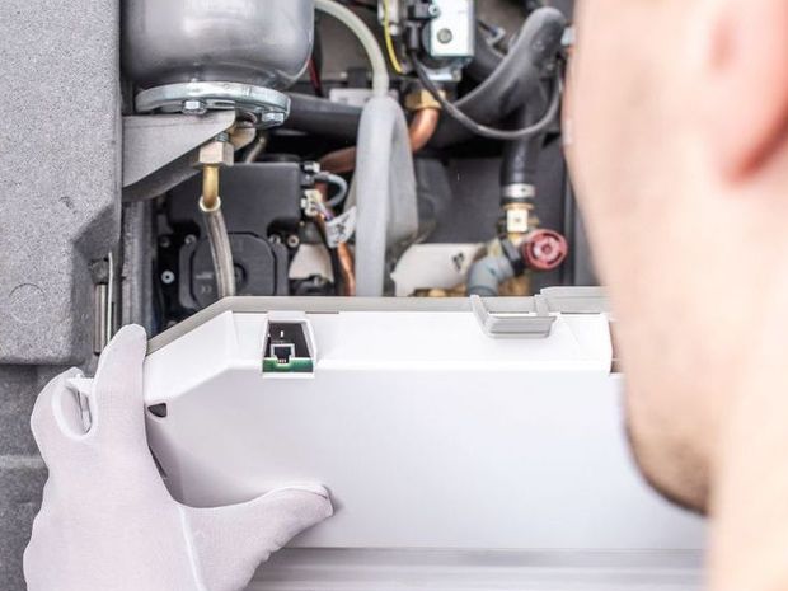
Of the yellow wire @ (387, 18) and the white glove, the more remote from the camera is the yellow wire.
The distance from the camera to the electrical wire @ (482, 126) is 78.7 centimeters.
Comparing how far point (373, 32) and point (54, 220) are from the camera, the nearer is point (54, 220).
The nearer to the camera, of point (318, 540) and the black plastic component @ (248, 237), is point (318, 540).
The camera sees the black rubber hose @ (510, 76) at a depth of 76.8 centimeters.
